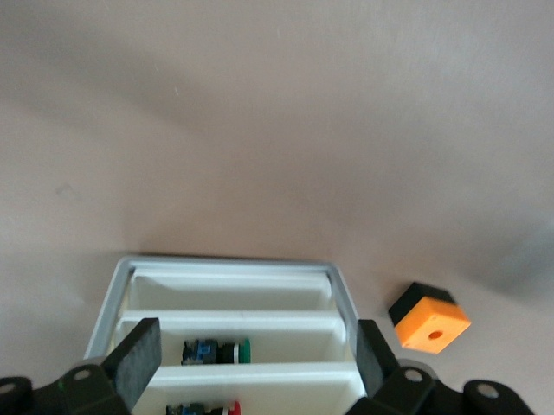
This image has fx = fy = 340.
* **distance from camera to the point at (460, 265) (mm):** 501
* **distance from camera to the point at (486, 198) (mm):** 433
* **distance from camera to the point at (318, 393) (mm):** 366
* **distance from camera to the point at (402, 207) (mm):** 427
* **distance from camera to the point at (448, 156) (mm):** 391
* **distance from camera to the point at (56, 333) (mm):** 502
